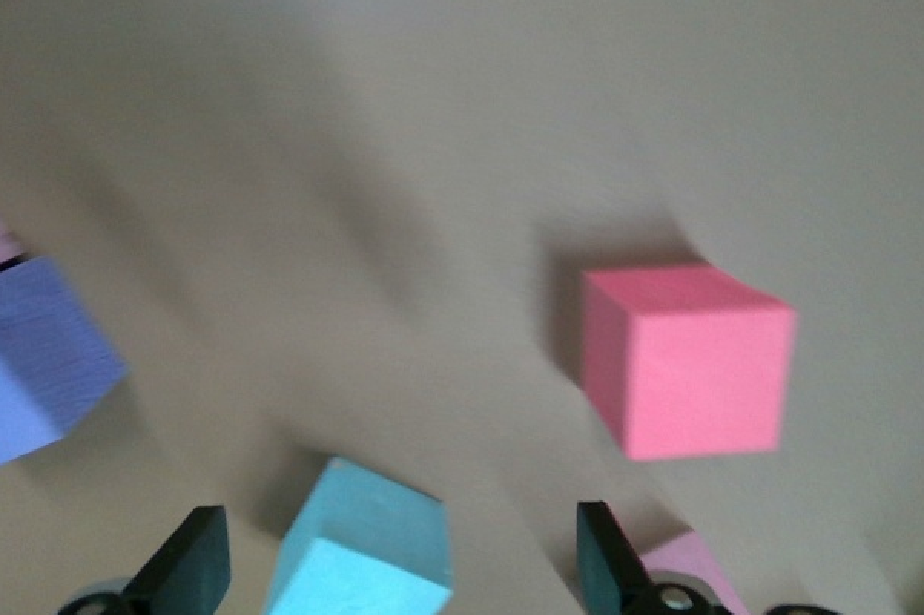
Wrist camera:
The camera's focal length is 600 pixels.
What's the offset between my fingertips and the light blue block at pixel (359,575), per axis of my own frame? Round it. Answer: left by 1 inch, then down by 3 inches, then forward by 3 inches
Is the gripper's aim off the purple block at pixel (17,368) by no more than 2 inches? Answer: no
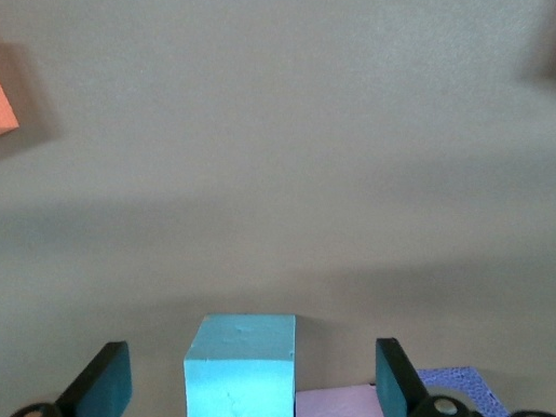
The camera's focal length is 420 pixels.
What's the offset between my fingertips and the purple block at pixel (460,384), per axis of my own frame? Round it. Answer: right by 5 inches, then down by 3 inches, then forward by 4 inches
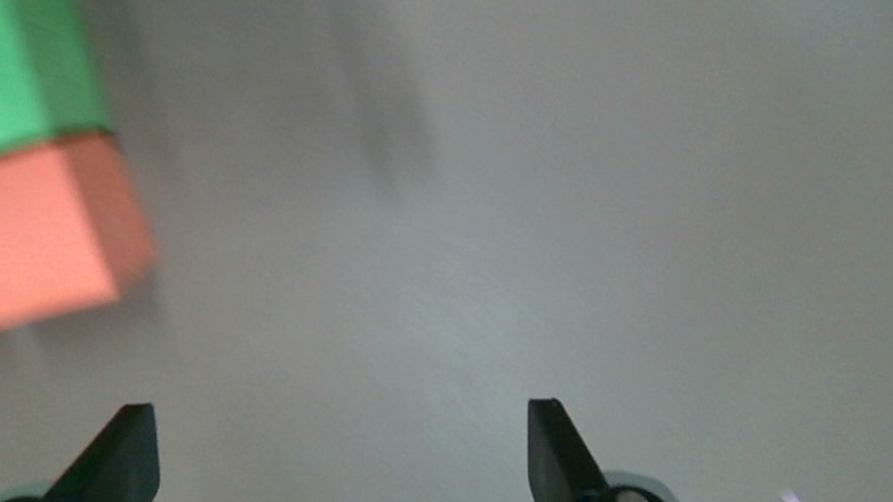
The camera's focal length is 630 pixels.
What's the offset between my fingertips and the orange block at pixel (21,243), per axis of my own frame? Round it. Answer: left by 5 inches, then up by 1 inch, then forward by 3 inches
